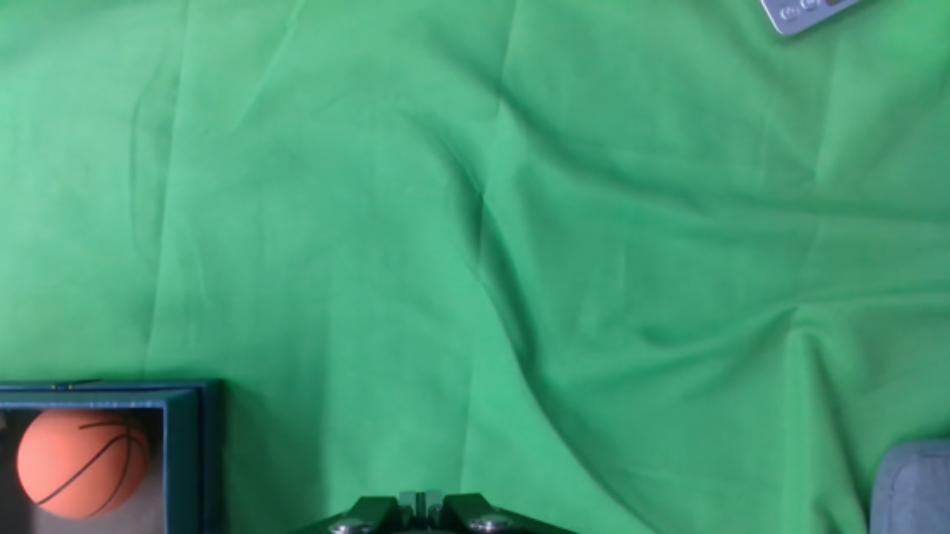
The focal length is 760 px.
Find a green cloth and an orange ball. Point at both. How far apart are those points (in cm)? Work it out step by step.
Green cloth: pixel (543, 238), depth ≈ 42.5 cm
Orange ball: pixel (83, 452), depth ≈ 35.6 cm
Difference across the image ≈ 24.7 cm
Depth difference = 42.5 - 35.6 = 6.9 cm
Total distance = sqrt(difference across the image^2 + depth difference^2) = sqrt(24.7^2 + 6.9^2) = 25.6 cm
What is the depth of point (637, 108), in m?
0.426
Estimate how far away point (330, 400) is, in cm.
42.5
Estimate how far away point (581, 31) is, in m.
0.427
